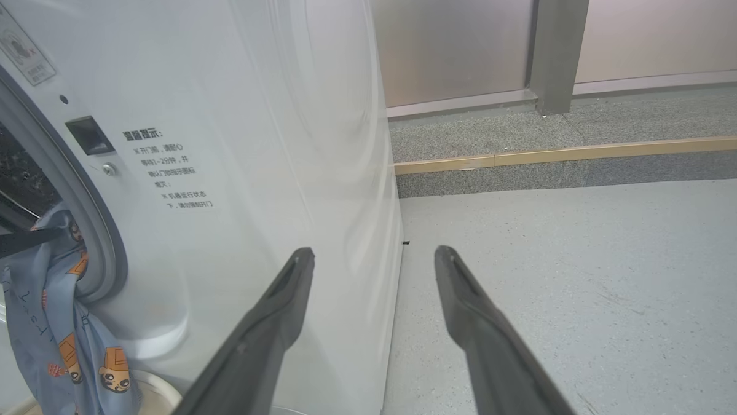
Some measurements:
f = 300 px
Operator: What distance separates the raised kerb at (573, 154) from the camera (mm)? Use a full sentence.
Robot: The distance from the camera to the raised kerb at (573, 154) is 778 millimetres.
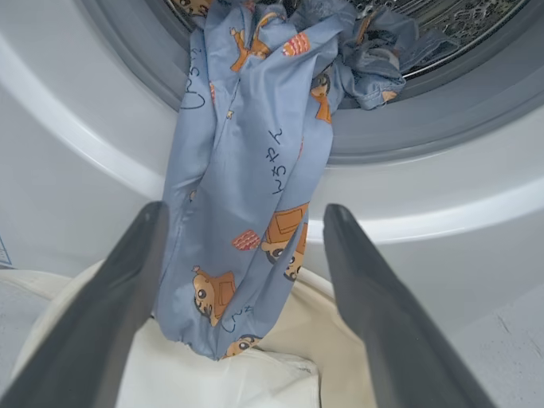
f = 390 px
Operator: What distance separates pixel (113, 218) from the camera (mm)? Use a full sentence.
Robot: The distance from the camera to pixel (113, 218) is 367 millimetres.
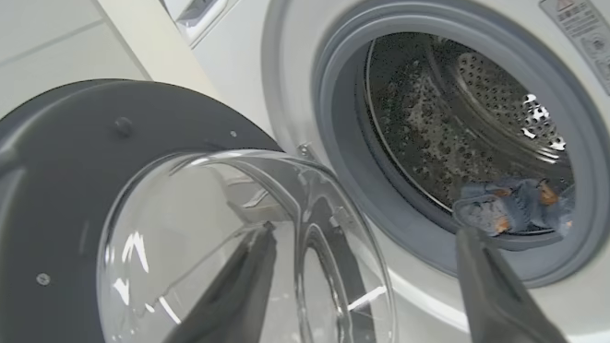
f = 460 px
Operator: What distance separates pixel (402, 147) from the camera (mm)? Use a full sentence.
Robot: The distance from the camera to pixel (402, 147) is 633 millimetres.
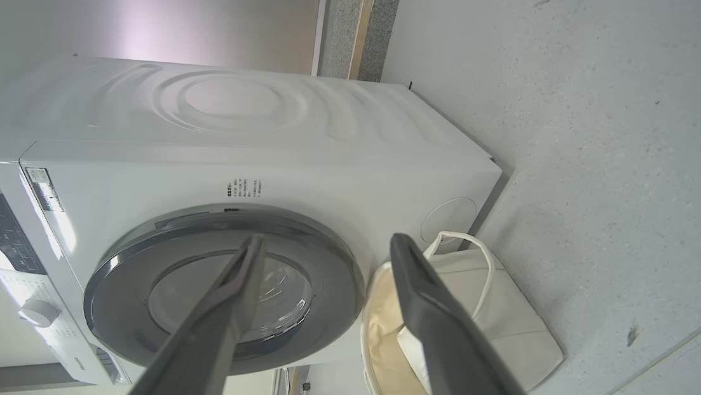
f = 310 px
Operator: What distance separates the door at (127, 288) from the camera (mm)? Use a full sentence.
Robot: The distance from the camera to the door at (127, 288) is 472 millimetres.
